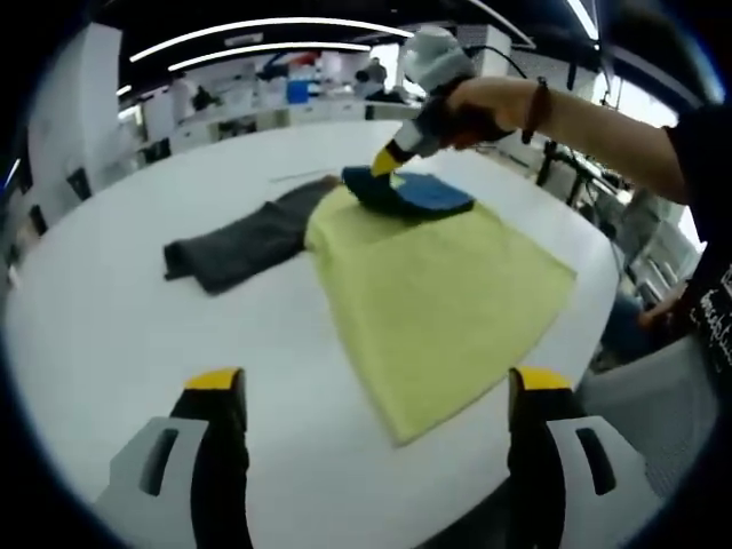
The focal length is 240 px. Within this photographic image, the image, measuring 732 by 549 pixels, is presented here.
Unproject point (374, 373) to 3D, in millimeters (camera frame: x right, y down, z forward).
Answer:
(0, 84, 183)

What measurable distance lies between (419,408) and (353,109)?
256.5 cm

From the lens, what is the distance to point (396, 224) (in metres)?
0.34

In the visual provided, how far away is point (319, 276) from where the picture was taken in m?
0.26

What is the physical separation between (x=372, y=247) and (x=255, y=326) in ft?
0.53

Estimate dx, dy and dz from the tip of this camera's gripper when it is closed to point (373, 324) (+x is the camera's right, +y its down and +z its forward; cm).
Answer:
(0.1, 0.0, 9.2)

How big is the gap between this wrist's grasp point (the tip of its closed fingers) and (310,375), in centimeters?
8.0

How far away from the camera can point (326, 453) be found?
0.433 ft

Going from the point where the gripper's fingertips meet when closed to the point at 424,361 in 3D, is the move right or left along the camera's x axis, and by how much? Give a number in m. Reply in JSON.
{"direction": "right", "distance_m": 0.045}

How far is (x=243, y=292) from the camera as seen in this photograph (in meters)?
0.23

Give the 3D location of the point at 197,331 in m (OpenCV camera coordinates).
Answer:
(-0.175, 0.061, 0.187)

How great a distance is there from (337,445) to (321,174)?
0.47 metres

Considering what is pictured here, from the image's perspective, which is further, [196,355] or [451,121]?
[451,121]

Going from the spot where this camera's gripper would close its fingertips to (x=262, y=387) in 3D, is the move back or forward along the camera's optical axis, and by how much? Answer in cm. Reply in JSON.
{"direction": "forward", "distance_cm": 3.8}

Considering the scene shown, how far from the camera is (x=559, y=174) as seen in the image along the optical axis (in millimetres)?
1507

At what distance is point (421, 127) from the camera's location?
21.2 cm

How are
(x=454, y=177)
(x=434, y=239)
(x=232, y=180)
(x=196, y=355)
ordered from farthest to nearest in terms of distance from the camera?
(x=454, y=177) → (x=232, y=180) → (x=434, y=239) → (x=196, y=355)

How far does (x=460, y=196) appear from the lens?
1.368ft

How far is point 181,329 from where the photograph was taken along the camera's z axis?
0.18 meters

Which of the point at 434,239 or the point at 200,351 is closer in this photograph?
the point at 200,351

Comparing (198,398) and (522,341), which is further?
(522,341)

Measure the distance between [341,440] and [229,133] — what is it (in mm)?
4695

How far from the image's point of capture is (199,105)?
123.24 inches

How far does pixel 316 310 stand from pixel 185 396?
0.16 m

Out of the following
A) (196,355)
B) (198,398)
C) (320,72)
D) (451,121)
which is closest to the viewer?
(198,398)

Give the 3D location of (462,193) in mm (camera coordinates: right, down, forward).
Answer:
(166, -142, 426)

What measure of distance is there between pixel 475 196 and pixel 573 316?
0.32 meters
